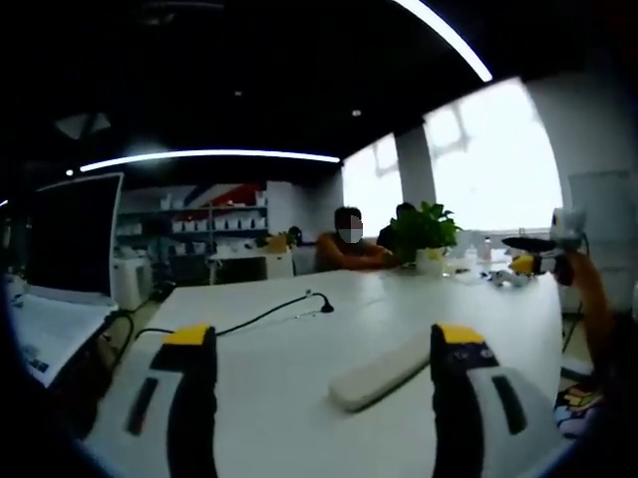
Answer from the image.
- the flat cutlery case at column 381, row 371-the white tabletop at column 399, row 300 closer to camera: flat cutlery case
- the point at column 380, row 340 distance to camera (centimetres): 38.1
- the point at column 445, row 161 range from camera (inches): 90.8
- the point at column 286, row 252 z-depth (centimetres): 290.3
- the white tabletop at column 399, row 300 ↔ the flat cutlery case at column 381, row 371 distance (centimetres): 42.1
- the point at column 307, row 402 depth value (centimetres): 21.0
